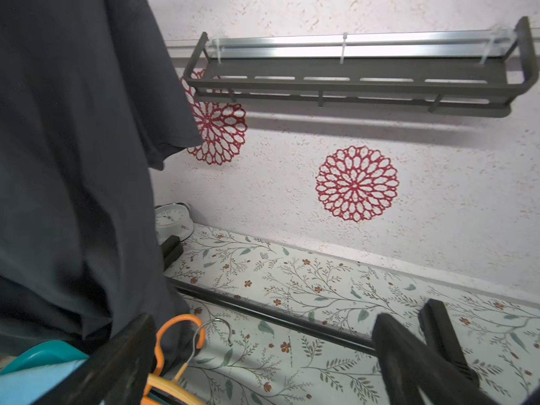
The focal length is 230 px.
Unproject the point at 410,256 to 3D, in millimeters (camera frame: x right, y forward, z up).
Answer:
(329, 541, -117)

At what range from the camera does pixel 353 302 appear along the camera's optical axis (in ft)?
1.501

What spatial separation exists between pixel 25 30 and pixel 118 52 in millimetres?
67

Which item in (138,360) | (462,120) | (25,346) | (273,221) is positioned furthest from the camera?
(273,221)

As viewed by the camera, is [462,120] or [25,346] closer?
[25,346]

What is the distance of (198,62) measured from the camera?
438 millimetres

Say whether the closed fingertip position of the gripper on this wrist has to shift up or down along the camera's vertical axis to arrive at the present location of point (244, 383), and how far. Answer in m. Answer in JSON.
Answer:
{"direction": "down", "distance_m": 0.200}

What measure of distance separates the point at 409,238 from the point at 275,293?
32.7 centimetres

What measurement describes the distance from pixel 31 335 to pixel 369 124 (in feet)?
1.950

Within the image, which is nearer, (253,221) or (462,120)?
(462,120)

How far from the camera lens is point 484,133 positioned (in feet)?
1.311

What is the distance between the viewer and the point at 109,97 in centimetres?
21.1

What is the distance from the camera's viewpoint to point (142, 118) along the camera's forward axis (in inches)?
10.16

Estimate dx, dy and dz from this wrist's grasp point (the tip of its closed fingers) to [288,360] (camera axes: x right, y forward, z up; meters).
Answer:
(0.031, 0.267, -0.185)

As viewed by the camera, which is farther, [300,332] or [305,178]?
[305,178]

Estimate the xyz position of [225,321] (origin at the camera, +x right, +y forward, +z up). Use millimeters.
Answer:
(-82, 415, -202)

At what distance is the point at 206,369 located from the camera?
13.80 inches

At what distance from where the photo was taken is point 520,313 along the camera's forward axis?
43.7cm

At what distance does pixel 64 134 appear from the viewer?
0.650 ft

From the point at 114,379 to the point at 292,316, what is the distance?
365 mm

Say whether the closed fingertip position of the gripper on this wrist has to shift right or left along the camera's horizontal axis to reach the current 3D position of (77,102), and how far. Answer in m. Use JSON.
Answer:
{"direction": "left", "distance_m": 0.170}

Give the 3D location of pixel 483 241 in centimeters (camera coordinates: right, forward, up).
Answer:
(44.0, 47.6, -7.4)

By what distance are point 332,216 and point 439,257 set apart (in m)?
0.246

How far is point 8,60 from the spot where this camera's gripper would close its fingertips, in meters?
0.252

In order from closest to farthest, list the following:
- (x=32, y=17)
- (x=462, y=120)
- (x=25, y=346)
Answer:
(x=32, y=17) < (x=25, y=346) < (x=462, y=120)

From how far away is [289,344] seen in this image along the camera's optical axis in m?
0.385

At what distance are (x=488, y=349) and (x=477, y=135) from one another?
33.6 centimetres
